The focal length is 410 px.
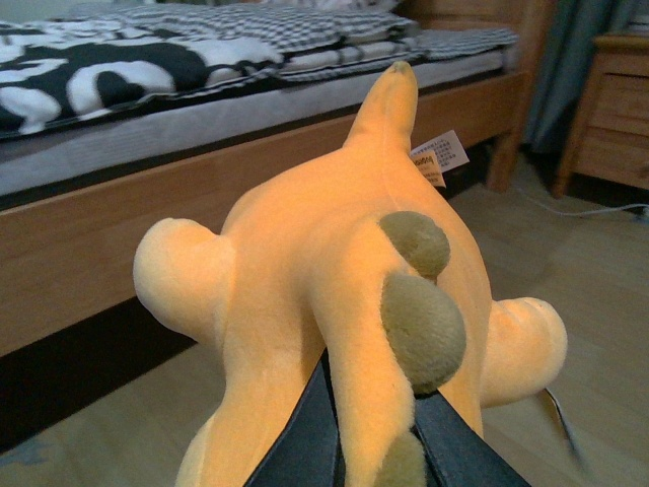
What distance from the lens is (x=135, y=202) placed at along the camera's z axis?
20.35 inches

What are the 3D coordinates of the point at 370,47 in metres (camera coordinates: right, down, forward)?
(0.093, -0.403, 0.806)

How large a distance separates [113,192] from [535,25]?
1.393 m

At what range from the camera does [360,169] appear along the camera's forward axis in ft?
0.568

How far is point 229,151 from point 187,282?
474 millimetres

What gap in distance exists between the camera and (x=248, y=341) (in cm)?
12.5

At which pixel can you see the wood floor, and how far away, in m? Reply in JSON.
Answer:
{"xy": [568, 245], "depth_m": 1.213}

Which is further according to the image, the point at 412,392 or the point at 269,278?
the point at 269,278

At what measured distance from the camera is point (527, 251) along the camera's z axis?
1.187 metres

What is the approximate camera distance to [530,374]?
160 mm

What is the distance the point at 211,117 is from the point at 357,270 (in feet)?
1.817

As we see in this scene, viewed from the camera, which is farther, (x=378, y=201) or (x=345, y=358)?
(x=378, y=201)

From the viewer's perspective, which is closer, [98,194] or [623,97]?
[98,194]

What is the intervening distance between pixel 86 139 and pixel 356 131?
1.334ft

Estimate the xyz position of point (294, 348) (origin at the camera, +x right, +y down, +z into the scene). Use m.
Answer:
(-0.008, 0.028, 0.113)

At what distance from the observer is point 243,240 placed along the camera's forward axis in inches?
5.95

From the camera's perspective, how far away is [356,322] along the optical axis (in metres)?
0.074

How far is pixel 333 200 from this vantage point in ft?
0.503

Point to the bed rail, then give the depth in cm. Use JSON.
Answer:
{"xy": [123, 213], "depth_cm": 51.3}
